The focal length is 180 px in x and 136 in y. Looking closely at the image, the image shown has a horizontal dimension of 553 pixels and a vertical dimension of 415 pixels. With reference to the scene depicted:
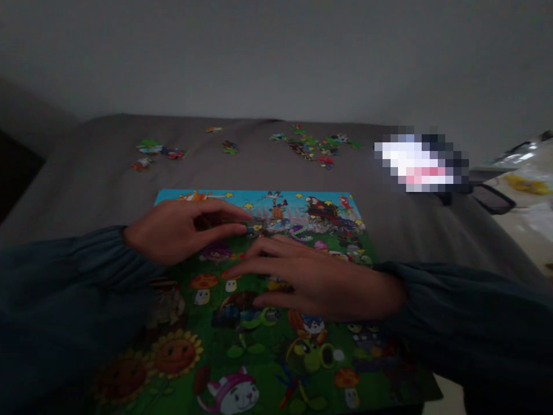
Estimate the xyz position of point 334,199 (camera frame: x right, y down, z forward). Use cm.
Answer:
(9.3, -1.8, 30.5)

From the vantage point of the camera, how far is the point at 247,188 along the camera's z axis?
11.37 inches

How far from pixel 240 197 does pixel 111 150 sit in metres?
0.241

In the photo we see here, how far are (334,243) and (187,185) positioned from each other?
0.241 m

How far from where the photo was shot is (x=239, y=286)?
203 millimetres

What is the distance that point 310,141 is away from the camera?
0.383m

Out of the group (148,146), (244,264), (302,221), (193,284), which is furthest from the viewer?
(148,146)

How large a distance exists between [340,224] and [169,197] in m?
0.253

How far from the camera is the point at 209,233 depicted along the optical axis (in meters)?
0.182

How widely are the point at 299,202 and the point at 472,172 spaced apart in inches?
43.37

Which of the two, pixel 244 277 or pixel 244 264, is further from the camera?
pixel 244 277

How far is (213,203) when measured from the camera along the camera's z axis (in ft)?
0.566

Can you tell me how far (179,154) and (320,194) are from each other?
25.0cm

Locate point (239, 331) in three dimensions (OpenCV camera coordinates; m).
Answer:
(-0.036, 0.161, 0.177)

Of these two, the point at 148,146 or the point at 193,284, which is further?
the point at 148,146

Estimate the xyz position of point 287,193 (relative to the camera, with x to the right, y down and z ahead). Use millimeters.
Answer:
(16, -29, 295)

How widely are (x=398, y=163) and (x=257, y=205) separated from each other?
0.283m

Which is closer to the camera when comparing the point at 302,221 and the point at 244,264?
the point at 244,264

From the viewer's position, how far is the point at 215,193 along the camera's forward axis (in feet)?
0.904

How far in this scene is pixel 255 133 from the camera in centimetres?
37.1

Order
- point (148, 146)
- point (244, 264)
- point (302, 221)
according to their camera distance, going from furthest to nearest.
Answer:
point (148, 146)
point (302, 221)
point (244, 264)

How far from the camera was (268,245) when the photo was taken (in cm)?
18.3

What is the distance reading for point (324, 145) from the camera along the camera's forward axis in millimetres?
385
